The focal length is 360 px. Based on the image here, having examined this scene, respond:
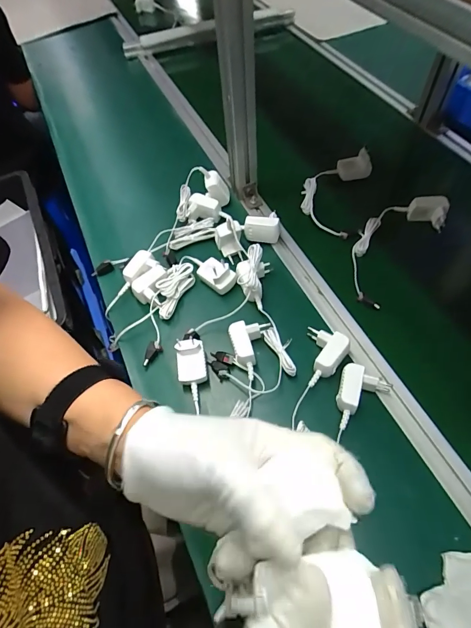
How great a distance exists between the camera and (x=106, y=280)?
634 millimetres

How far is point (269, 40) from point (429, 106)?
599 mm

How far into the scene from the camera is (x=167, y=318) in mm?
572

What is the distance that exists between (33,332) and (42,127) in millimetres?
1110

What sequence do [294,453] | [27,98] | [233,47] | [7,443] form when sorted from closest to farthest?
[294,453] → [7,443] → [233,47] → [27,98]

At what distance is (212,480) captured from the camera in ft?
0.609

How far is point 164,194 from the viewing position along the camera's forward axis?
109.8 centimetres

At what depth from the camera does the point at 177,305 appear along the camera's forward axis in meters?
0.590

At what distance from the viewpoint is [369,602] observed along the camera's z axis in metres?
0.160

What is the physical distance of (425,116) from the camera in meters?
0.822

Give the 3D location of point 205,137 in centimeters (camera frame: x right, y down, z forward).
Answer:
(-7.1, -41.6, 86.2)

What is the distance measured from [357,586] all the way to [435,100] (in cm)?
93.7

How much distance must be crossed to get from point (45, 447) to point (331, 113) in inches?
56.97

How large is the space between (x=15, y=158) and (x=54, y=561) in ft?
4.315

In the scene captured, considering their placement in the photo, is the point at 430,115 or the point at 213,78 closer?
the point at 430,115

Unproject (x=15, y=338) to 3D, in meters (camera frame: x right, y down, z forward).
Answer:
(-0.171, 0.019, 0.284)

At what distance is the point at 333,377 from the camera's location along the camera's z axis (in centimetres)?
49.5

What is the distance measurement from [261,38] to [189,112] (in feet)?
1.516

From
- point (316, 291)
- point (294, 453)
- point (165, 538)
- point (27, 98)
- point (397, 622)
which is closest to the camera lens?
point (397, 622)

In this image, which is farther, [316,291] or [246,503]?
[316,291]

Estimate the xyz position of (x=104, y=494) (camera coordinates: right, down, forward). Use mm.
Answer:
(-133, 184, 373)

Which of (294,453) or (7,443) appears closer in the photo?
(294,453)

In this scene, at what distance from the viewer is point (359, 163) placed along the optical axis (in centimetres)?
71.2
